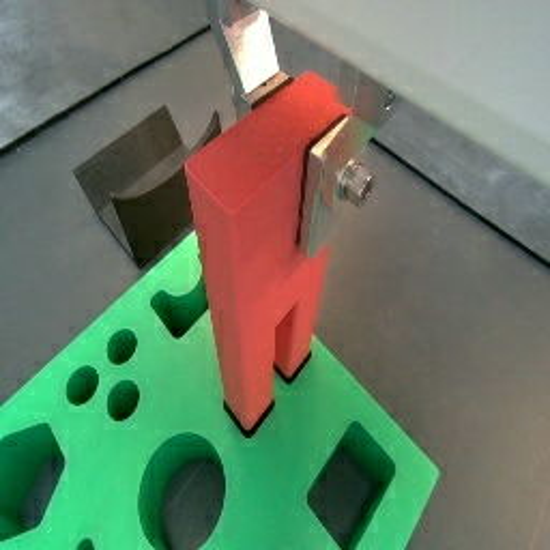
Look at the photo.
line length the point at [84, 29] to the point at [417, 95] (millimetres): 522
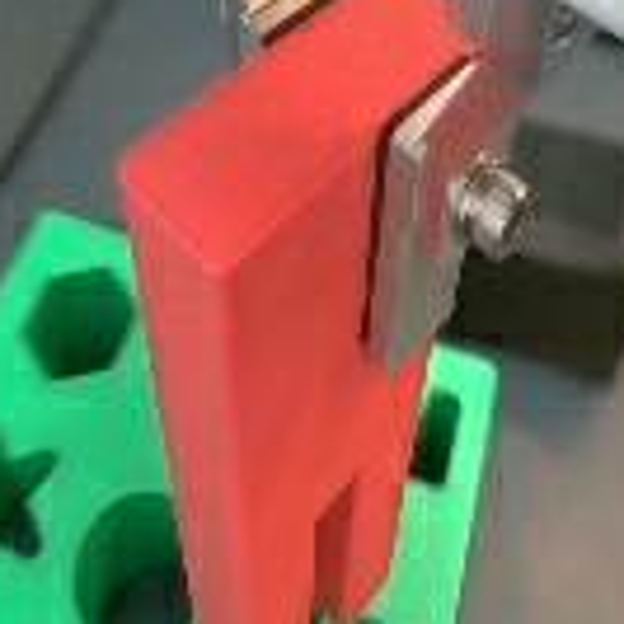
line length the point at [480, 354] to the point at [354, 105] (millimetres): 294
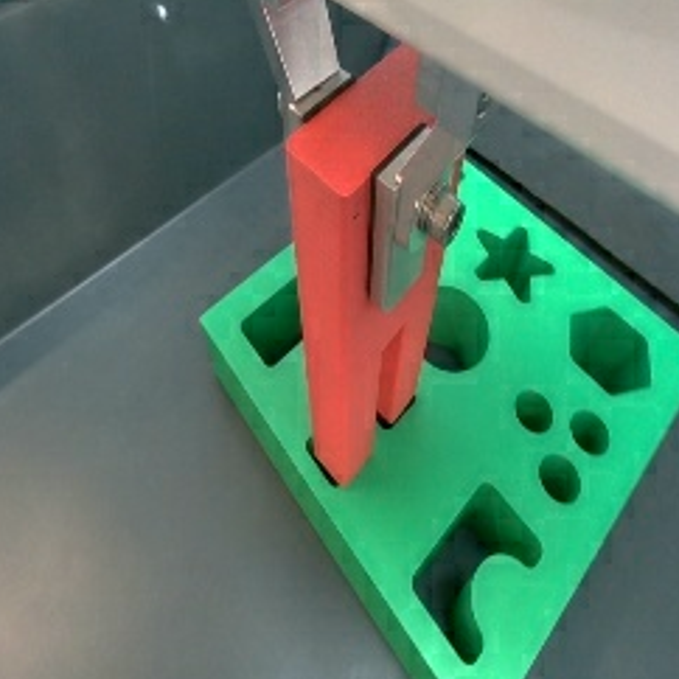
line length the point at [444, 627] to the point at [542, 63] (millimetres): 243
